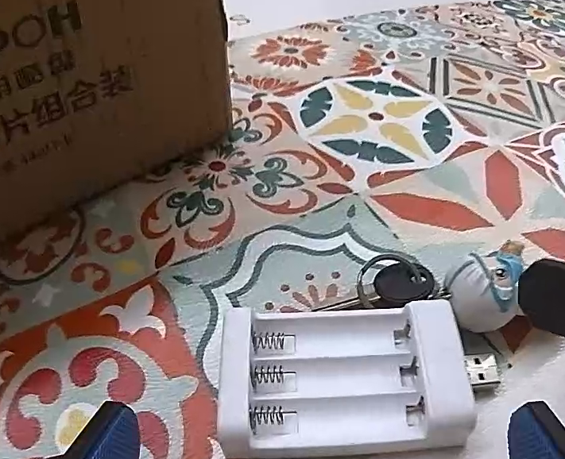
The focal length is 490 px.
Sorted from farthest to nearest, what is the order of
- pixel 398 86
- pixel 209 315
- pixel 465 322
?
pixel 398 86
pixel 209 315
pixel 465 322

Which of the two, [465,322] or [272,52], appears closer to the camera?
[465,322]

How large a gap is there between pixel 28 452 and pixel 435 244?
16.7cm

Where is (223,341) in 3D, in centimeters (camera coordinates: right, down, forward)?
(-1.8, 3.3, 14.2)

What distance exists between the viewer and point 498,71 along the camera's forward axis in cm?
29.5

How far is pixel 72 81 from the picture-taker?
172 millimetres

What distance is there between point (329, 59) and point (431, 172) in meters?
0.127

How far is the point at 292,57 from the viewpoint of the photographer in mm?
307

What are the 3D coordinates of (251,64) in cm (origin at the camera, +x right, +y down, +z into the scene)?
(-2.1, -10.6, 30.3)

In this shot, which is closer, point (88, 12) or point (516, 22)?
point (88, 12)

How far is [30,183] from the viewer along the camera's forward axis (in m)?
0.187

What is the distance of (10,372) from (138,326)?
0.053 metres

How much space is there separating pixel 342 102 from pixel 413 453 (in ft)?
0.630

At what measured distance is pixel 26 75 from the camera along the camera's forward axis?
0.158m

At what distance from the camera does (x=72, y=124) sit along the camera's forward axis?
184mm

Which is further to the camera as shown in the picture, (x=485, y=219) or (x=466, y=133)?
(x=466, y=133)

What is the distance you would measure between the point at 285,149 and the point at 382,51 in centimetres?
13.4

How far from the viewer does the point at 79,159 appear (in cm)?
19.6

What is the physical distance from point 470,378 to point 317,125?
0.154 meters

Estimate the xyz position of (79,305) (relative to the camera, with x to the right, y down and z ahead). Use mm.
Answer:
(-78, 27, 172)

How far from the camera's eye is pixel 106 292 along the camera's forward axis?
0.579ft

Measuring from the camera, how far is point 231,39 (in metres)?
0.336

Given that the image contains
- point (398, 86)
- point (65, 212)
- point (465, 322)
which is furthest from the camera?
point (398, 86)
